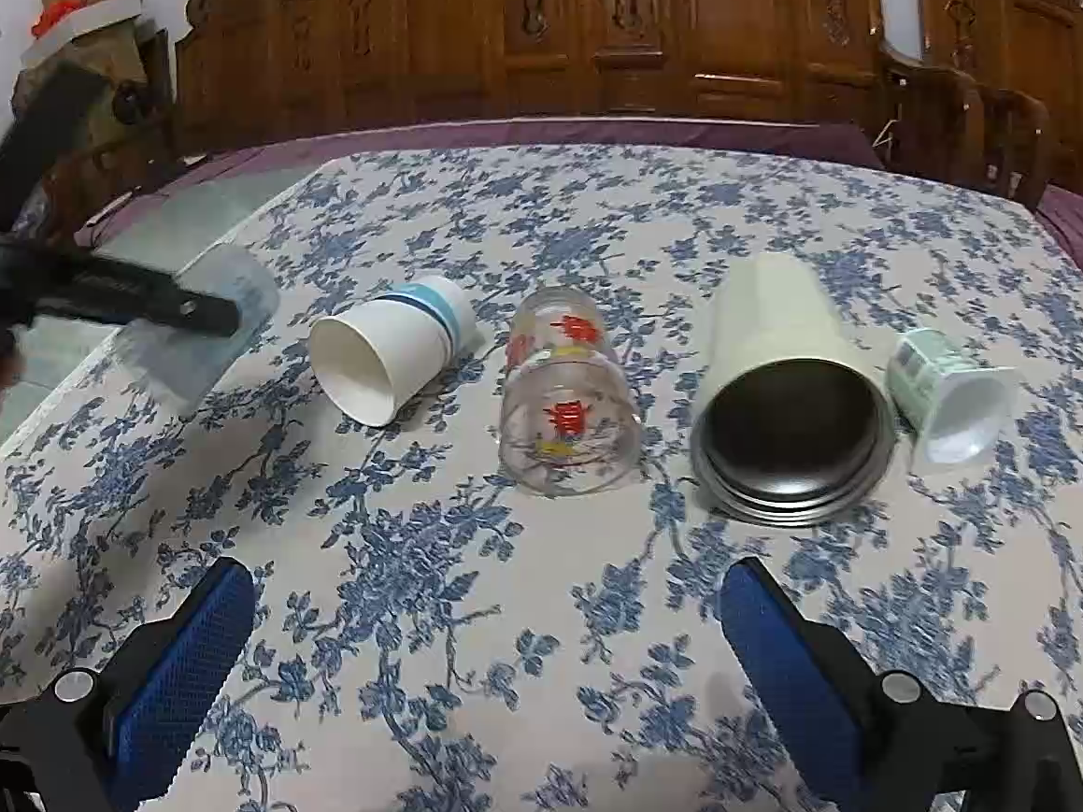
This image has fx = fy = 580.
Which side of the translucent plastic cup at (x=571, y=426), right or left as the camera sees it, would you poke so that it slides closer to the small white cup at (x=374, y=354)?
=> right
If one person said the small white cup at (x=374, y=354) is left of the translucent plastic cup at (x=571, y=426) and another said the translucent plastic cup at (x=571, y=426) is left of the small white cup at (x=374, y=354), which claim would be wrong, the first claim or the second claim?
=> the second claim
